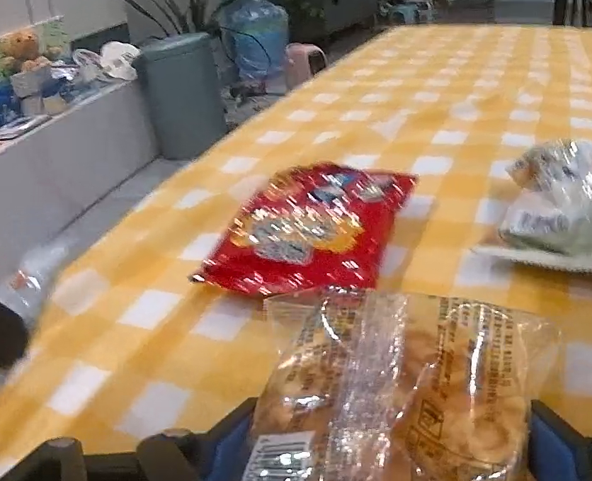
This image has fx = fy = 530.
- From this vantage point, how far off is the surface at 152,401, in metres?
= 0.207
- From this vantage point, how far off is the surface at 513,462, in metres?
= 0.092
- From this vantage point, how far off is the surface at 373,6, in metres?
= 3.701
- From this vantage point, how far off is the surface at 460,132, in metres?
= 0.410
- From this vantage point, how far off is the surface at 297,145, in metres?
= 0.442
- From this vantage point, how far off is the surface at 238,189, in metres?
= 0.362
